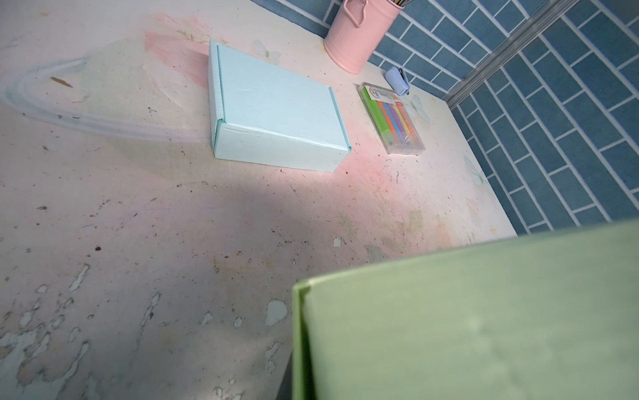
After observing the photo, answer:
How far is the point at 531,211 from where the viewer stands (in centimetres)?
57.3

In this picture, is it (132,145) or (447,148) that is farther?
(447,148)

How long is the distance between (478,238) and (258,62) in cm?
47.3

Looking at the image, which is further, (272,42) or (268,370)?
(272,42)

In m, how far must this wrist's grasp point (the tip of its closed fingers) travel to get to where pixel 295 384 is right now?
0.03

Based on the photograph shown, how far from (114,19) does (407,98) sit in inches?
21.60

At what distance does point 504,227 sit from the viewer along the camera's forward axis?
525mm

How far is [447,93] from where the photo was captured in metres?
0.72

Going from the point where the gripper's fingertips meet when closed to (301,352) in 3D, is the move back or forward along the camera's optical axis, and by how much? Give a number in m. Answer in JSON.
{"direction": "back", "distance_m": 0.017}

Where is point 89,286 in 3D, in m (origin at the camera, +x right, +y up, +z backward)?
(-0.145, -0.041, -0.146)

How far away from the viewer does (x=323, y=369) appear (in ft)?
0.16

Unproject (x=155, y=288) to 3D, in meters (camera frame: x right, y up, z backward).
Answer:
(-0.113, -0.047, -0.163)

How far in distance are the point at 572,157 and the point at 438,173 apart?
0.34 metres

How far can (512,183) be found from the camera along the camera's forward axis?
607 mm

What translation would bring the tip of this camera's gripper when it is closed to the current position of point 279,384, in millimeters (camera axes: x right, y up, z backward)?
(-24, -70, -82)

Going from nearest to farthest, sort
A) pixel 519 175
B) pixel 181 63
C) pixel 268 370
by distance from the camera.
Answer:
pixel 268 370 → pixel 181 63 → pixel 519 175

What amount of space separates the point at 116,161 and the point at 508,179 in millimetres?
825

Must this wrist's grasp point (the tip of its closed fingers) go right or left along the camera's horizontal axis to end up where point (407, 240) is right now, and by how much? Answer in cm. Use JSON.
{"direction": "right", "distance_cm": 14.2}

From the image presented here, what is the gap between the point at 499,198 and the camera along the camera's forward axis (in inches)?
24.82

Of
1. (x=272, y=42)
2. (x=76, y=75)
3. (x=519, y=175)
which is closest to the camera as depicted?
(x=76, y=75)

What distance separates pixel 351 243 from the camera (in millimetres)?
271

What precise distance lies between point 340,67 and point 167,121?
0.35 meters

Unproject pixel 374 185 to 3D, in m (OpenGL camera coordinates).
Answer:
(0.096, 0.046, -0.341)

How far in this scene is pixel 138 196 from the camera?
18.1 centimetres

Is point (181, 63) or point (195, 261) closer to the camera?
point (195, 261)

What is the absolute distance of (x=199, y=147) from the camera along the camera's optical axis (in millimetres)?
223

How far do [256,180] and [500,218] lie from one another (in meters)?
0.59
